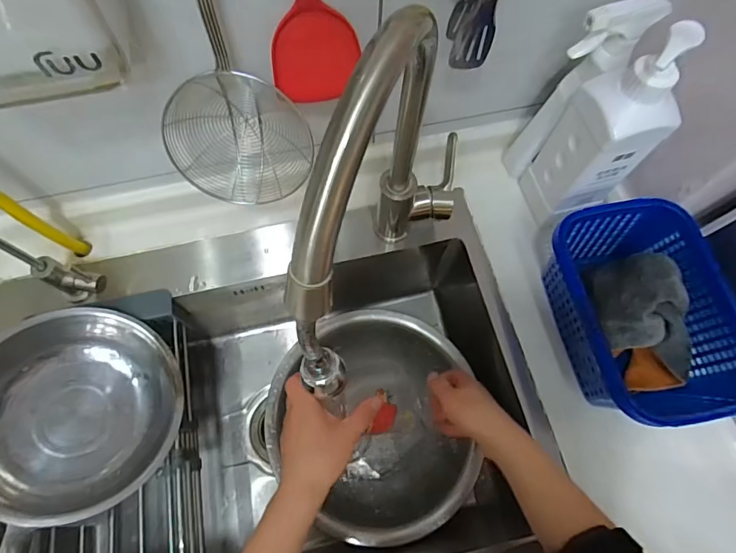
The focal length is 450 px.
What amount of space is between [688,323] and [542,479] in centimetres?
25.8

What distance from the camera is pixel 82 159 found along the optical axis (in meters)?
0.531

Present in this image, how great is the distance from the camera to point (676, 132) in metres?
0.490

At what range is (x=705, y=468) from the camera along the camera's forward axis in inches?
21.40

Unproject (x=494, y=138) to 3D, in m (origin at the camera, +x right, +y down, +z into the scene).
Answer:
(0.182, -0.200, 0.653)

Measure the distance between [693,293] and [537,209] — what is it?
8.02 inches

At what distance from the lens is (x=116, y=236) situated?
2.002ft

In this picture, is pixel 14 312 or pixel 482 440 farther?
pixel 14 312

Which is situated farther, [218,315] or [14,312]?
[218,315]

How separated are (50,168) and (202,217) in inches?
7.32

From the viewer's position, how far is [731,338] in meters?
0.482

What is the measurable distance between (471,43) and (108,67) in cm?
31.8

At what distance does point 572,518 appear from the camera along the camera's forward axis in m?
0.395

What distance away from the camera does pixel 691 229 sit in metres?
0.506

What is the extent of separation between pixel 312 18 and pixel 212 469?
626 mm

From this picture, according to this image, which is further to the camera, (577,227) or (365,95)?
(577,227)

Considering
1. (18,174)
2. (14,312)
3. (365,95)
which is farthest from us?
(14,312)

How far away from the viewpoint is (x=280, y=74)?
0.422 meters

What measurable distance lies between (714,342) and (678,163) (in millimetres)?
193

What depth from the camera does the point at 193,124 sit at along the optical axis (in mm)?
464

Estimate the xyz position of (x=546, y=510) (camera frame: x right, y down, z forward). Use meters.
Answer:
(0.152, 0.198, 0.408)

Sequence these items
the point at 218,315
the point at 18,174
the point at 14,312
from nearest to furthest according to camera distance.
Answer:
the point at 18,174 < the point at 14,312 < the point at 218,315

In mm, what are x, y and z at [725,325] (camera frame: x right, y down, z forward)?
(367, 49, 487)
